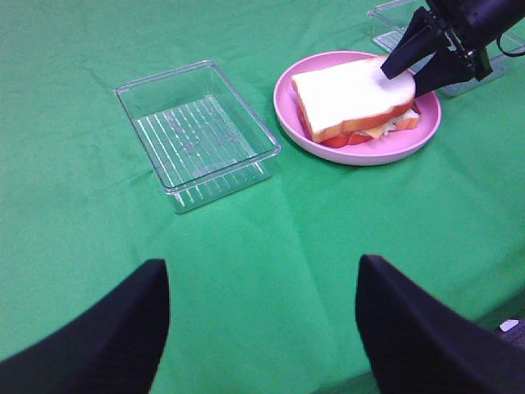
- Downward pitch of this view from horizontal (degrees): 52
